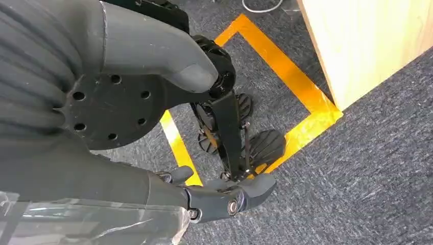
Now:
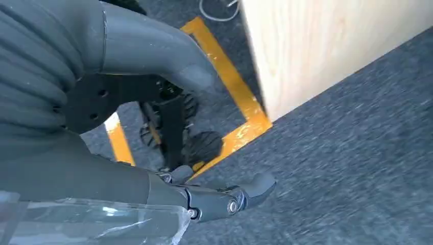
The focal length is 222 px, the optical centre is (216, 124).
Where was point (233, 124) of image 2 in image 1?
[295, 119]
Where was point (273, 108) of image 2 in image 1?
[341, 94]
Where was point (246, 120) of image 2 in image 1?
[310, 113]
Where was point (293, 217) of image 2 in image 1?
[388, 224]
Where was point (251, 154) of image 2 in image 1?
[321, 150]
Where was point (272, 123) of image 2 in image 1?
[343, 112]
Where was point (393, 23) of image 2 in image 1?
out of view
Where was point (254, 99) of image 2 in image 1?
[316, 87]
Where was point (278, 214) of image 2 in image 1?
[366, 220]
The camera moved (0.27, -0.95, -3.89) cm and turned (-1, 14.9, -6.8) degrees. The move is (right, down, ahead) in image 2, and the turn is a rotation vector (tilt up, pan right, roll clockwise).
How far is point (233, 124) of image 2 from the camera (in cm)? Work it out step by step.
Same point in image 1: (295, 119)
Lens distortion: small
With the camera's turn undone = (295, 119) rotated by (1, -14.9, 6.8) degrees = (235, 121)
Disparity in y = 121 - 124 = -3 px, too small to triangulate
Depth by eye ≈ 69.2 cm
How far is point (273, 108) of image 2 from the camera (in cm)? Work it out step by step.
Same point in image 1: (341, 94)
Lens distortion: small
With the camera's turn undone = (341, 94) rotated by (1, -14.9, 6.8) degrees = (276, 104)
Disparity in y = 104 - 108 = -4 px, too small to triangulate
Depth by eye ≈ 58.3 cm
